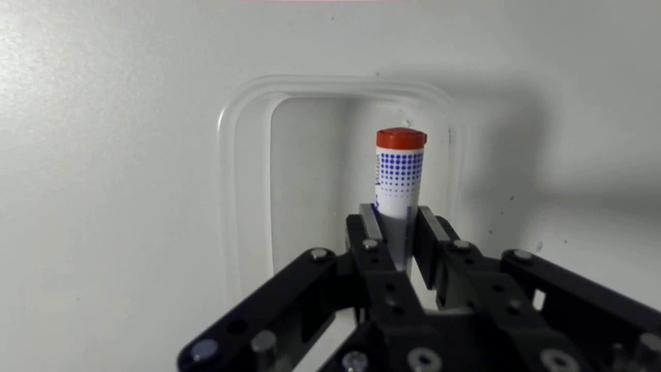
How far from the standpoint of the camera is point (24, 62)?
210mm

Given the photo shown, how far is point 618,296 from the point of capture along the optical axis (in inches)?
4.13

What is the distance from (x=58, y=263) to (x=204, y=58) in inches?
6.77

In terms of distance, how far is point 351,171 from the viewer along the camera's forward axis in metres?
0.23

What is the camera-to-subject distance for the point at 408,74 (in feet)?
0.69

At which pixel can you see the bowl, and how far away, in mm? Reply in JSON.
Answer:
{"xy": [227, 155], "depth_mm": 226}

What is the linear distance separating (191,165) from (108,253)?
8.8cm

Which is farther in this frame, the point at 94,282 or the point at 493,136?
the point at 94,282

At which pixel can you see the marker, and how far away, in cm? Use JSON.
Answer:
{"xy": [398, 173], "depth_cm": 15.2}

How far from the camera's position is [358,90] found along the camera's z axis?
214 mm

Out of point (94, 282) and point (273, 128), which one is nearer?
point (273, 128)

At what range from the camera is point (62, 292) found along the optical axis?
26.1 centimetres

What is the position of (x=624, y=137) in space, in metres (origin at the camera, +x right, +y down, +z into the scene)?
(0.172, -0.030, 0.223)

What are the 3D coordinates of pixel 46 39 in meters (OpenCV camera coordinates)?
(-0.154, -0.081, 0.206)

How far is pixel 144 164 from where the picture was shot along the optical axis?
0.23 m

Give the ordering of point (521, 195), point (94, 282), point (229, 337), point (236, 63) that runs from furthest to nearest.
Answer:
1. point (94, 282)
2. point (521, 195)
3. point (236, 63)
4. point (229, 337)

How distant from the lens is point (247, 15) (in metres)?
0.20

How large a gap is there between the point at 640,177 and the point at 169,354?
0.34 m

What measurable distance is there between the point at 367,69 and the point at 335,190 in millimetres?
73
